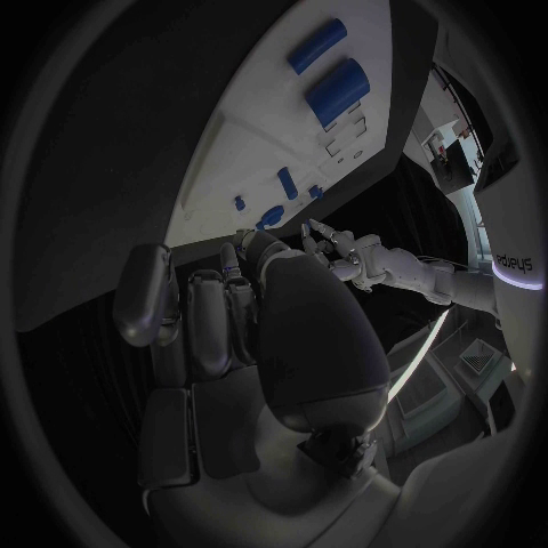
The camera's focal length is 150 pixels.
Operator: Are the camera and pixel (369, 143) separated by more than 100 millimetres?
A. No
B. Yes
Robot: B
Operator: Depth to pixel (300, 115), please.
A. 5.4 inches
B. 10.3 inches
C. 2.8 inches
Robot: A
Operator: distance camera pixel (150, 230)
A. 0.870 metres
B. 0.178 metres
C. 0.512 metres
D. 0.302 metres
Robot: B
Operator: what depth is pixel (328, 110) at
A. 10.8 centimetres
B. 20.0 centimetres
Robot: A
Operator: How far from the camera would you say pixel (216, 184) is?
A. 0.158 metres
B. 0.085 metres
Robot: A
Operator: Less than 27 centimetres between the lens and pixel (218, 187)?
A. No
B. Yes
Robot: B
